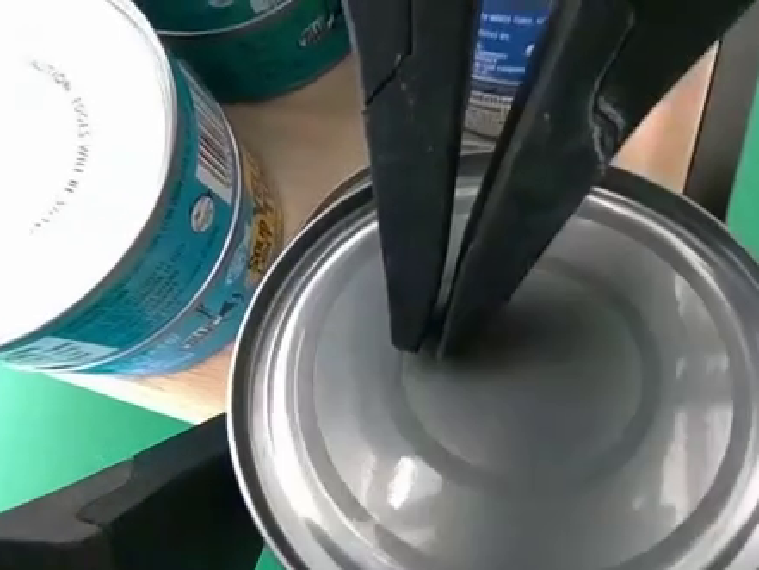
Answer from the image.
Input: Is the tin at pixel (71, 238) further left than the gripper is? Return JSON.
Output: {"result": true}
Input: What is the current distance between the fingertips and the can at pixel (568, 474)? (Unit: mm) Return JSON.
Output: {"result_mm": 35}
